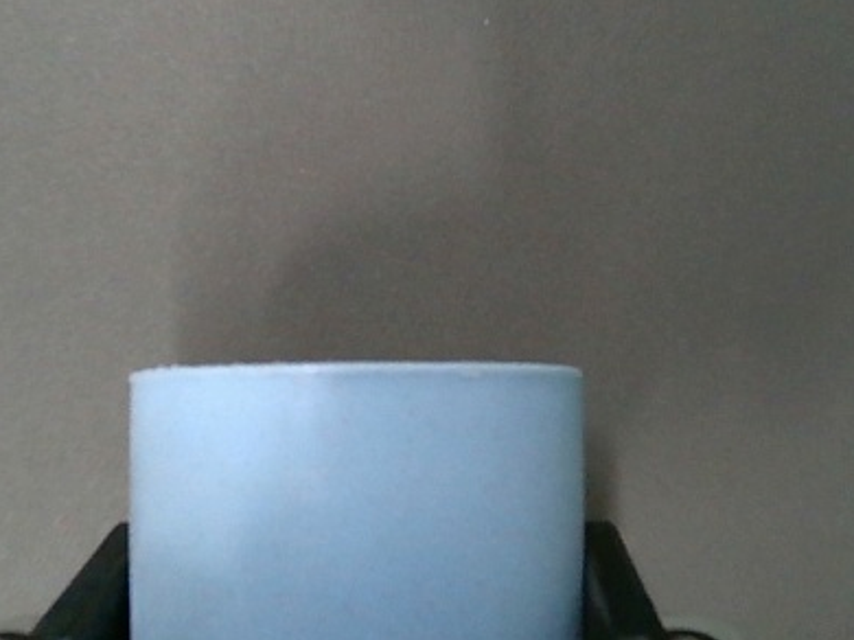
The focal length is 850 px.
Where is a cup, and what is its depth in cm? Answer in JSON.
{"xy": [358, 531], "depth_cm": 11.5}
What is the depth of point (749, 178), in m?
0.198
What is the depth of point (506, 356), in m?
0.194
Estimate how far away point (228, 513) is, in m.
0.118
